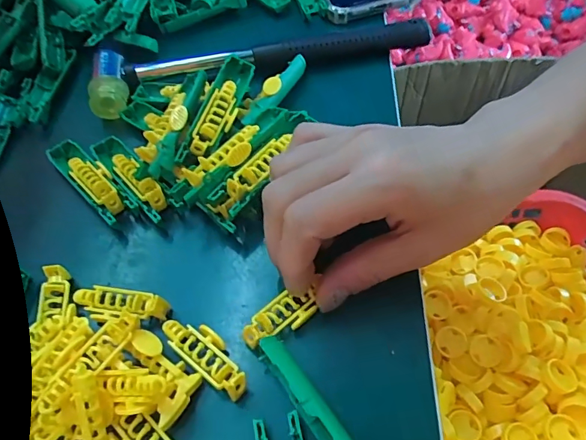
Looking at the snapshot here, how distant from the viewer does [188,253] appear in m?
0.254

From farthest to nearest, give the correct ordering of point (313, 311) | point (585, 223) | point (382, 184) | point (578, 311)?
point (585, 223) → point (578, 311) → point (313, 311) → point (382, 184)

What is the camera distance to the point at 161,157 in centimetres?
24.5

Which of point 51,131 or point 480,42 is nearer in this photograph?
point 51,131

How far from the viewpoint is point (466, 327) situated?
0.304 metres

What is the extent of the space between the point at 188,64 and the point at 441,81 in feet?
1.868

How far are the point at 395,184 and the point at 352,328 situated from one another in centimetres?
7.7

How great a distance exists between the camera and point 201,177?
0.781 feet

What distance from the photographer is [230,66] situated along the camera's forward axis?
27.7 cm

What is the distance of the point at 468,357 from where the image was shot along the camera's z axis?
11.42 inches

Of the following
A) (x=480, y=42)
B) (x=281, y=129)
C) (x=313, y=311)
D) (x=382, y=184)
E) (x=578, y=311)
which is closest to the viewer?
(x=382, y=184)

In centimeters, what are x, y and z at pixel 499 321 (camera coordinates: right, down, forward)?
(13.1, 6.5, 28.8)

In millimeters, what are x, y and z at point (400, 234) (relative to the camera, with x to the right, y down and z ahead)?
(49, 7, 205)

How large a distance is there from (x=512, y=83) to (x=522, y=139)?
0.648m

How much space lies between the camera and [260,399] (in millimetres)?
201

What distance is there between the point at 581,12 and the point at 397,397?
138.8 cm

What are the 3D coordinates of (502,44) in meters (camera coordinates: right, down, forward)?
(0.487, -0.407, 1.050)

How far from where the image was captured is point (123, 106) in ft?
0.969

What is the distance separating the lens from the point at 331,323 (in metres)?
0.216

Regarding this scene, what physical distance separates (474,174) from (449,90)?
64.8cm

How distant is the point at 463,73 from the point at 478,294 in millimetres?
560

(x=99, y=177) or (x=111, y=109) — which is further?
(x=111, y=109)

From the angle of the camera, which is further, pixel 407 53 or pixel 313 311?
pixel 407 53
